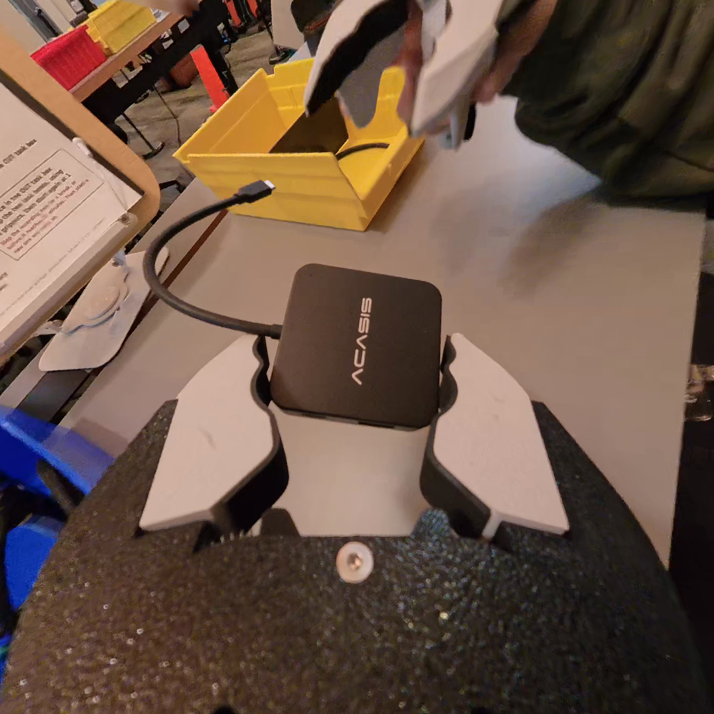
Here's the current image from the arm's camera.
Prompt: How far into the scene is the yellow bin located at (301,185), counting from the camera?
A: 507 millimetres
B: 343 millimetres
C: 232 millimetres
Response: B

Prompt: Which one's further back, the black square switch located at (359,332) or the grey table located at (541,289)?
A: the grey table
B: the black square switch
Response: A

Prompt: If I'm looking through this camera, how far away is the loose plug located at (257,190)?
A: 41 millimetres
B: 175 millimetres
C: 84 millimetres
Response: B

Prompt: Say the depth of the stand located at (50,216).
A: 671 millimetres
B: 330 millimetres
C: 162 millimetres
Response: B

Prompt: Camera-to-spot at (514,206) range?
A: 517 millimetres
B: 195 millimetres
C: 318 millimetres
D: 841 millimetres
Response: C

